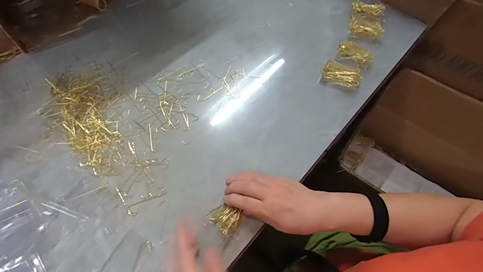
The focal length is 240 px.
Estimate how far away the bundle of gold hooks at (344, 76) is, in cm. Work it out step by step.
Opposite edges: (323, 69), (360, 80)
Physical size ≈ 7.4 cm
Size in the image = √((360 − 323)² + (80 − 69)²) = 39 px
Depth = focal length × physical size ÷ size in the image = 240 × 7.4 ÷ 39 = 45.5 cm
